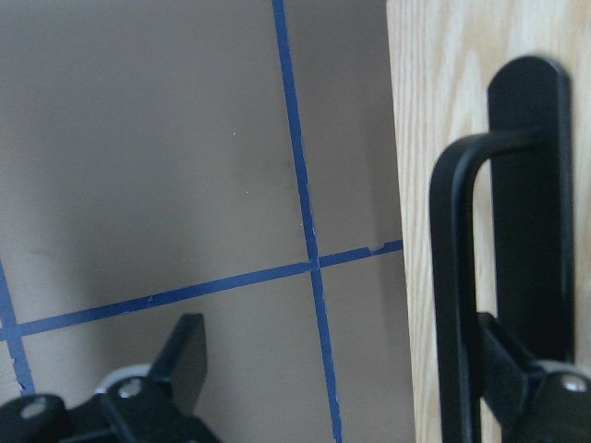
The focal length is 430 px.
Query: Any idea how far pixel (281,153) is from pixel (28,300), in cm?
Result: About 22.4 centimetres
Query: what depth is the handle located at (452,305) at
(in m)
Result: About 0.135 metres
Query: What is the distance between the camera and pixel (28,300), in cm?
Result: About 32.2 centimetres
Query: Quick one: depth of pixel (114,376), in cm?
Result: About 34.3 centimetres
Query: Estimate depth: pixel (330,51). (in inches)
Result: About 14.4 inches
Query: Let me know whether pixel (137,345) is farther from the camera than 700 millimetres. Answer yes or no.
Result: No
